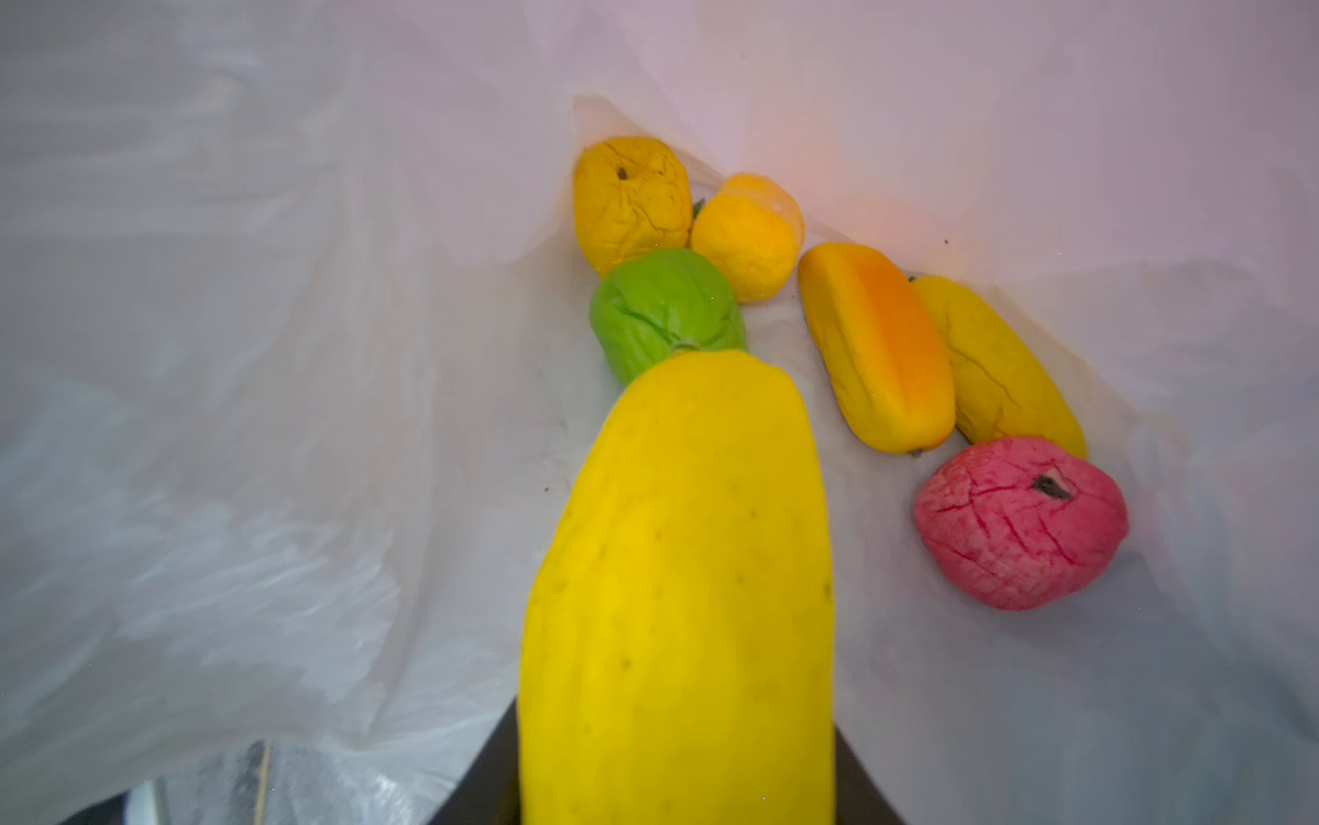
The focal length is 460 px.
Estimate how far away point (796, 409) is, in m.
0.083
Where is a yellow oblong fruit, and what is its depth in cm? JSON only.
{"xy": [867, 319], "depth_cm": 23.4}
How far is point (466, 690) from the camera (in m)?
0.185
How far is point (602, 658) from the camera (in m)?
0.060
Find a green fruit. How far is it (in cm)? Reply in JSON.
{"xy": [661, 304], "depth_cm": 20.5}
